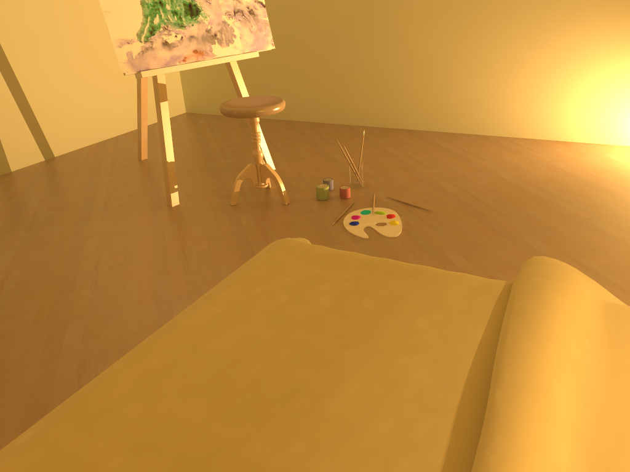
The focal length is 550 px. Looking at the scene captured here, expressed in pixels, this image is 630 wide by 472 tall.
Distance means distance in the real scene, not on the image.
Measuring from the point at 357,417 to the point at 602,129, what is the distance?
3.42 meters

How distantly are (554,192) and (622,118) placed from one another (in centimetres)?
107

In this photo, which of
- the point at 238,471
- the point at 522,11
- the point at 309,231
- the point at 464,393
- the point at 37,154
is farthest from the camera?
the point at 37,154

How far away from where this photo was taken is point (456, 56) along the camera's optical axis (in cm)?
391

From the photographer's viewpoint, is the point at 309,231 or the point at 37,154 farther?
the point at 37,154

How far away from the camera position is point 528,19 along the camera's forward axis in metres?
3.59

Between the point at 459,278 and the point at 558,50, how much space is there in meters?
2.86

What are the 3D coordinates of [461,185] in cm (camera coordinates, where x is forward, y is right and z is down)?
(314, 84, -29)

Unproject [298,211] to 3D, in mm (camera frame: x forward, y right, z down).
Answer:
(2932, -88, -134)

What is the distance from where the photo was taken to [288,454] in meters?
0.90

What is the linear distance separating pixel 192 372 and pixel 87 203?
2.44m

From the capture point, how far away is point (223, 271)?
2.36m

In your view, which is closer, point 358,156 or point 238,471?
point 238,471

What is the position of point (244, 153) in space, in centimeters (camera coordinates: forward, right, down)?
(395, -51, -60)

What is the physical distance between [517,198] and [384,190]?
72cm

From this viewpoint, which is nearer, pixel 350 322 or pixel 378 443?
pixel 378 443

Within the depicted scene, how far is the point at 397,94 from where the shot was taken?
13.9 feet

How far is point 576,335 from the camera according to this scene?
1098mm

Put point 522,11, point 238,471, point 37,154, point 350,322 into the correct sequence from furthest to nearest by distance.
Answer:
1. point 37,154
2. point 522,11
3. point 350,322
4. point 238,471

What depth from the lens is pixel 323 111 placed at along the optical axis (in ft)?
15.1

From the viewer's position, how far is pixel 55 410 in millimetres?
1037

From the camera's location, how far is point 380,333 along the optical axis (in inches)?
46.6

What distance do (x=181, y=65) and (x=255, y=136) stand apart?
56 cm
